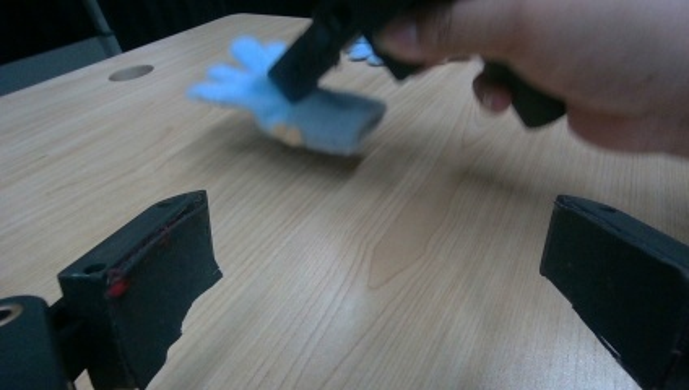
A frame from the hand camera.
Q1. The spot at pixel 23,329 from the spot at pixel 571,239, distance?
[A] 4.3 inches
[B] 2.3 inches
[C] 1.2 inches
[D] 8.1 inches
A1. [A]

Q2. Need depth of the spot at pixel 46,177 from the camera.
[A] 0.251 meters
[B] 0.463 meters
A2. [A]

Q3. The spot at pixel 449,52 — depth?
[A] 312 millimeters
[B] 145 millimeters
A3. [B]

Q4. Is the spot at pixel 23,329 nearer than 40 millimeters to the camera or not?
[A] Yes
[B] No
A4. [B]

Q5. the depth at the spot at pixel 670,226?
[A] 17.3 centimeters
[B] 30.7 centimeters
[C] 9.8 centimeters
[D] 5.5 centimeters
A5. [A]

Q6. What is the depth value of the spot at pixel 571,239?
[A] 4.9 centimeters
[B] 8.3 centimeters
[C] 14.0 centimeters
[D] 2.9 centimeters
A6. [B]

